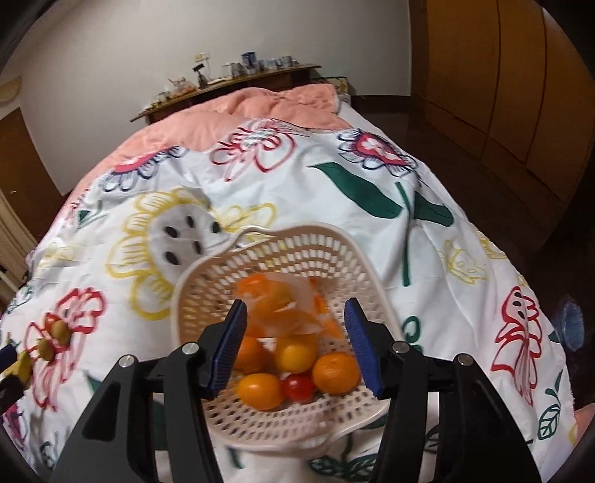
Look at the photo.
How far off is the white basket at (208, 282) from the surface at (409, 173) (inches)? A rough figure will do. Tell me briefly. I get 14 inches.
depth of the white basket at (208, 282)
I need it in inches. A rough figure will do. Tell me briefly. The white basket at (208, 282) sits about 8 inches away.
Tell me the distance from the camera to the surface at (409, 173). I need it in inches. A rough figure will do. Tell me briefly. Around 14 inches.
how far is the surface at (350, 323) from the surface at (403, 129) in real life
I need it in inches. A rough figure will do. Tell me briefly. Somewhere around 111 inches.
